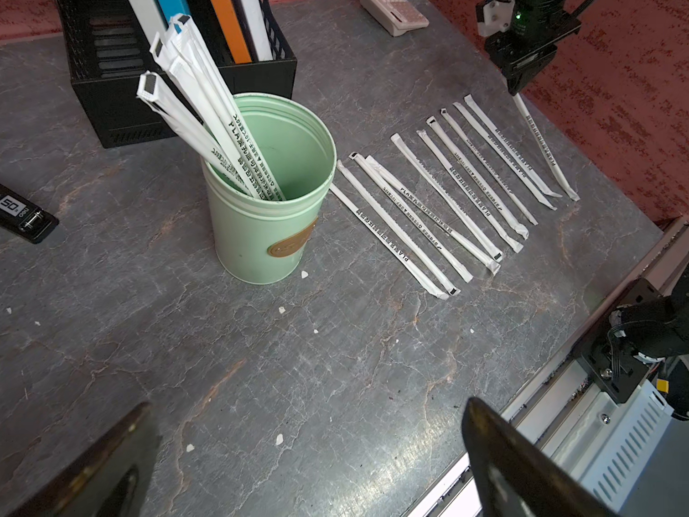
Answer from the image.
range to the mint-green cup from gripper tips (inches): 6
